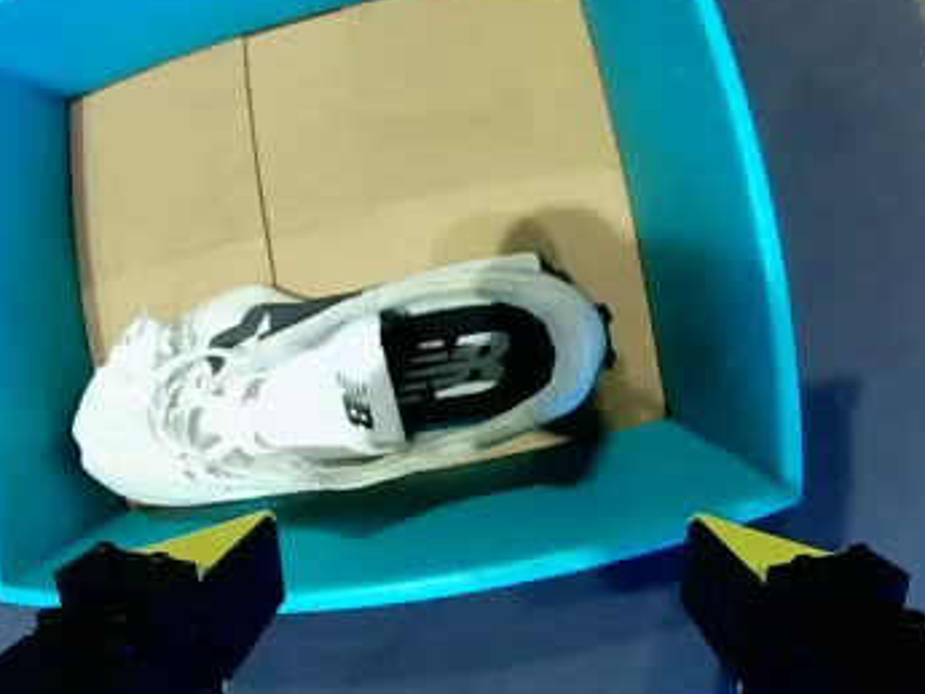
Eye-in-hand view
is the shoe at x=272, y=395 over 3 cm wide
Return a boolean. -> true
